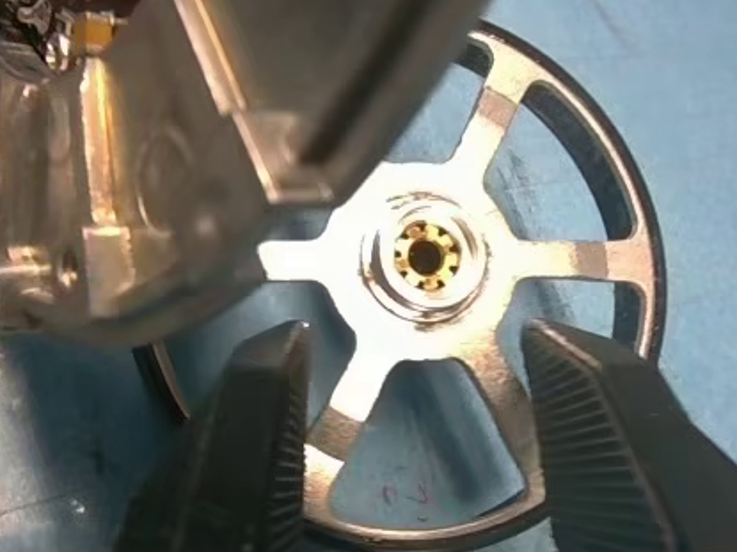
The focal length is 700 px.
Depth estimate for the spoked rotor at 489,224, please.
11.4cm.
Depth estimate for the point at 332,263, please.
11.8cm.
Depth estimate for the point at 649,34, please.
22.2cm.
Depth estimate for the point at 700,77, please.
22.4cm.
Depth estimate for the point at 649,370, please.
7.9cm.
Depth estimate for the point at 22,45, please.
6.9cm.
